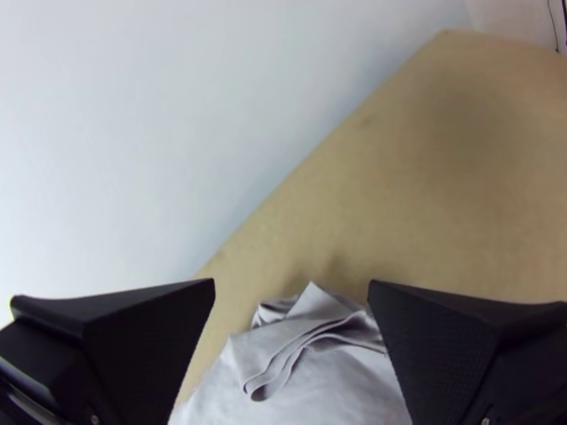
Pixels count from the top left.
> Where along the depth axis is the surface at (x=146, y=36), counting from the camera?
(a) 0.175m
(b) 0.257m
(b)
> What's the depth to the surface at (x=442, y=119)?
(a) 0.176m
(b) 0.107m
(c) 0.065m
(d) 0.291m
(d)
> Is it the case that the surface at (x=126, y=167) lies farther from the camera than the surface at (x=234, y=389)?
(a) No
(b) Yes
(b)
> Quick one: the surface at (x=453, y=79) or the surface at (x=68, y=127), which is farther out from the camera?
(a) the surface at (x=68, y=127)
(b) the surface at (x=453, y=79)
(b)
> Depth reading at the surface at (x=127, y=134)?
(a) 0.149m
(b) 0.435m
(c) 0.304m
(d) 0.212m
(c)
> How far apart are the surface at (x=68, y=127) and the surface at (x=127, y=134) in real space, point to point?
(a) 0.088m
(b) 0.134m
(a)
